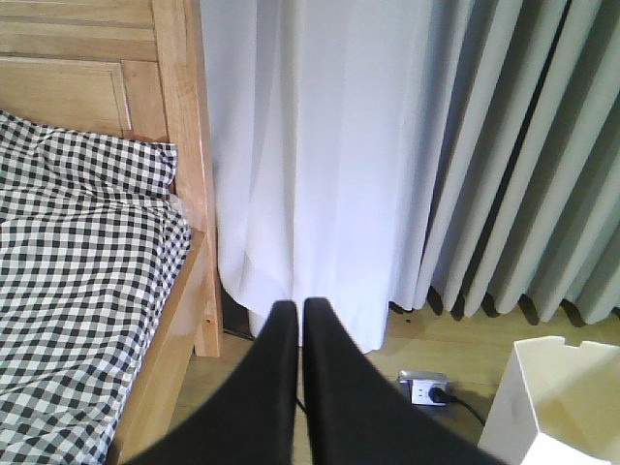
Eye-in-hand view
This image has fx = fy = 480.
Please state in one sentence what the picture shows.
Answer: The picture shows part of a room with a wooden bed covered in checkered fabric, pale curtains, and a power strip on the floor.
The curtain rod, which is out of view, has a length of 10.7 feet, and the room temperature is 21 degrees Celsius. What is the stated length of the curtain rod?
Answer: 10.7 feet
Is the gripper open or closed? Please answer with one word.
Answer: Closed
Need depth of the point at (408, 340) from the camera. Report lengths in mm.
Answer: 1315 mm
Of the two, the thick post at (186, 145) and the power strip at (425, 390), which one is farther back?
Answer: the power strip
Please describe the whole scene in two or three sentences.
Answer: A wooden bed frame with black-and-white checkered bedding stands on the left, in front of white and grey curtains. A power strip with a dark cord lies on the floor, and an open off-white container is at the lower right. A dark, blurred gripper extends into the view from the bottom.
